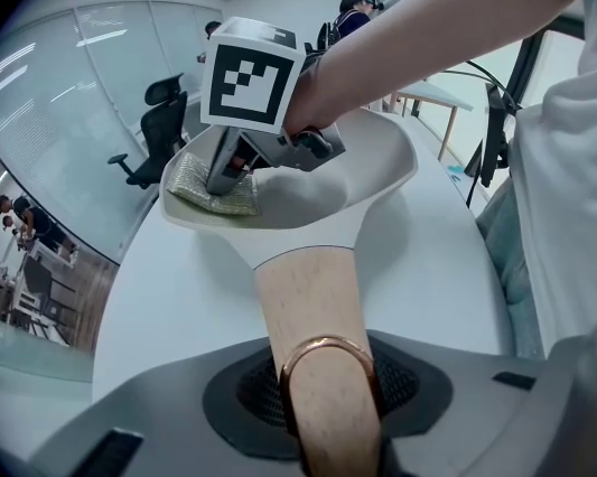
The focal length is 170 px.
Q1. How far away does the surface at (411, 279) sit from the point where this was shot?
A1. 163 mm

Q2. depth from camera for the surface at (324, 131)
A2. 183 mm

Q3. What's the camera depth reading for the surface at (392, 203)?
A3. 230 mm

Q4. Distance of the surface at (419, 203) from the lens?
A4. 224 mm

